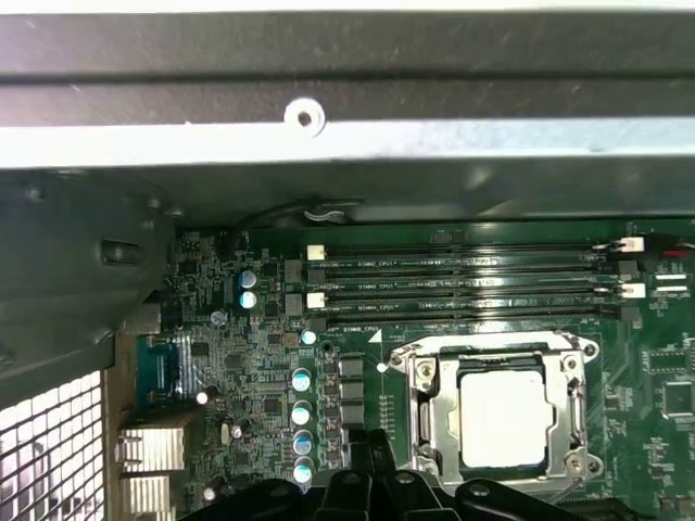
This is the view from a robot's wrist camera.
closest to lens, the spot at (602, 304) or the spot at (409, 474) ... The spot at (409, 474).
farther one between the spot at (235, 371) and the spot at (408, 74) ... The spot at (235, 371).
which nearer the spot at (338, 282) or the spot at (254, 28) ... The spot at (254, 28).
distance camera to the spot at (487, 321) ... 20 centimetres.
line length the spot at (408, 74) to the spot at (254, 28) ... 2 centimetres.
